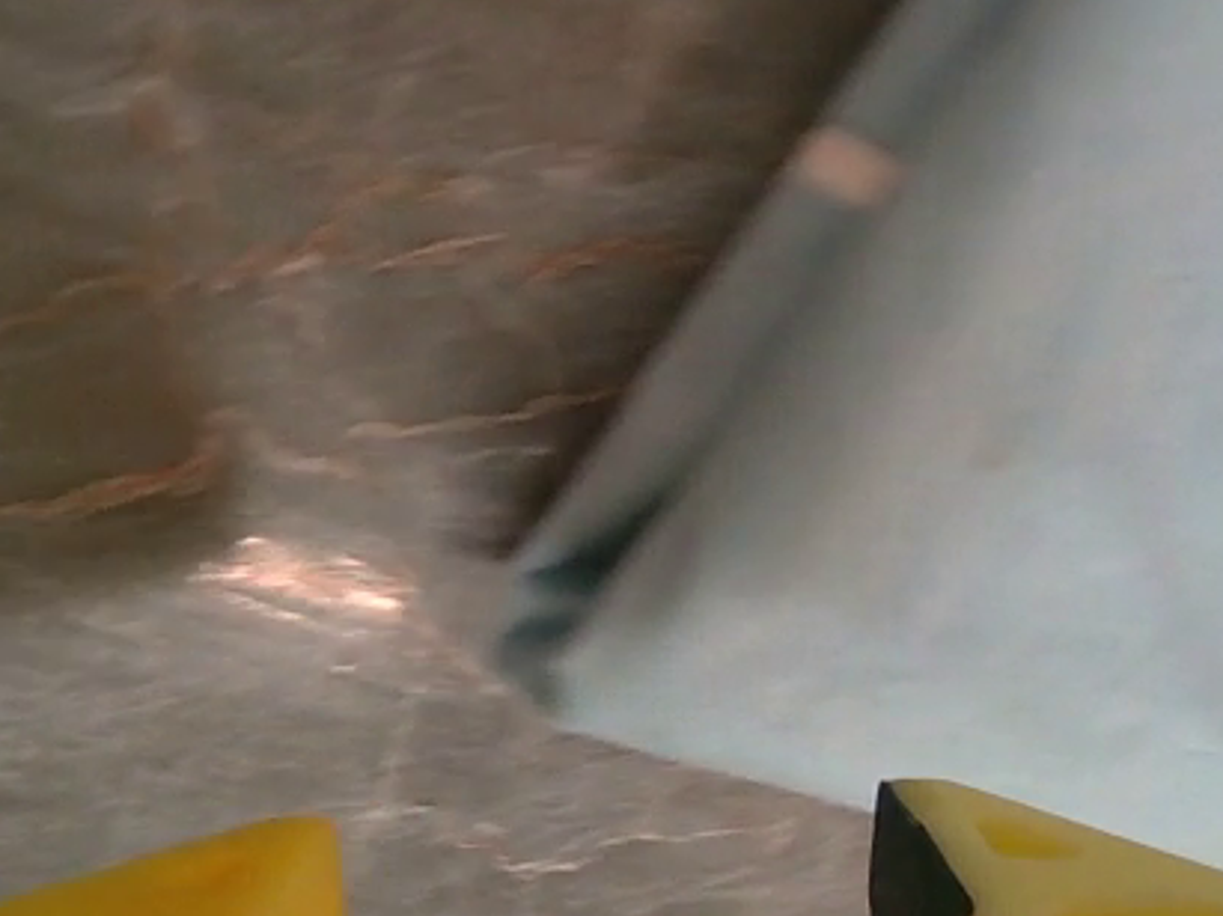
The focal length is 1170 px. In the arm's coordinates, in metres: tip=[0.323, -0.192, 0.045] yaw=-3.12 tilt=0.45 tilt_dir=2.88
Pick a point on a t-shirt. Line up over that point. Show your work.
T-shirt: at (1141, 379)
Spot straight below the gripper: (466, 592)
Offset right in the image ≈ 0.071 m
Offset up in the image ≈ 0.014 m
Image right, in the arm's axes = (cos(yaw), sin(yaw)) = (cos(-3.12), sin(-3.12)) = (-1.000, -0.022)
Image up, in the arm's axes = (-sin(yaw), cos(yaw)) = (0.022, -1.000)
Move = offset right × image right + offset up × image up = 0.071 × (-1.000, -0.022) + 0.014 × (0.022, -1.000) = (-0.071, -0.016) m
Target = tip + move = (0.323, -0.192) + (-0.071, -0.016) = (0.252, -0.208) m
Distance to move = √((-0.071)² + (-0.016)²) = 0.073 m
Already lined up (within 0.02 m)? 0.073 ≥ 0.02, so no
